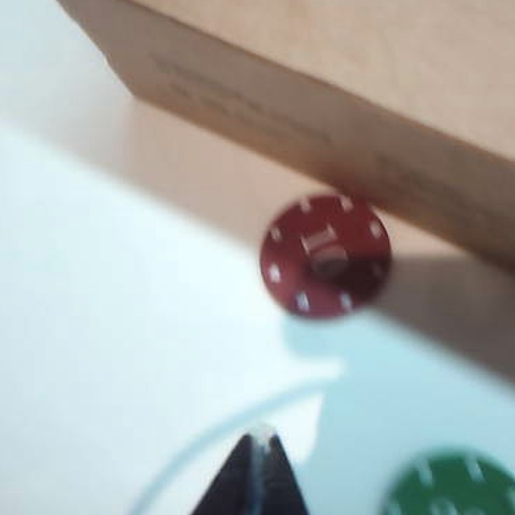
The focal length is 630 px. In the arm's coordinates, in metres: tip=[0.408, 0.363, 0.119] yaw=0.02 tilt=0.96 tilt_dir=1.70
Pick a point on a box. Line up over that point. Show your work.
Box: at (449, 71)
Going straight down, the gripper lands at: (332, 446)
Offset right in the picture ~ 0.032 m
Offset up in the picture ~ 0.068 m
Picture right, in the arm's axes = (cos(yaw), sin(yaw)) = (cos(0.02), sin(0.02)) = (1.000, 0.020)
Picture up, in the arm's axes = (-sin(yaw), cos(yaw)) = (-0.020, 1.000)
Move = offset right * picture right + offset up * picture up = 0.032 * (1.000, 0.020) + 0.068 * (-0.020, 1.000) = (0.031, 0.069) m
Goal = tip + move = (0.408, 0.363) + (0.031, 0.069) = (0.439, 0.432) m
Length of the move = sqrt(0.031**2 + 0.069**2) = 0.076 m
Already lined up (within 0.02 m)? 0.076 >= 0.02, so no
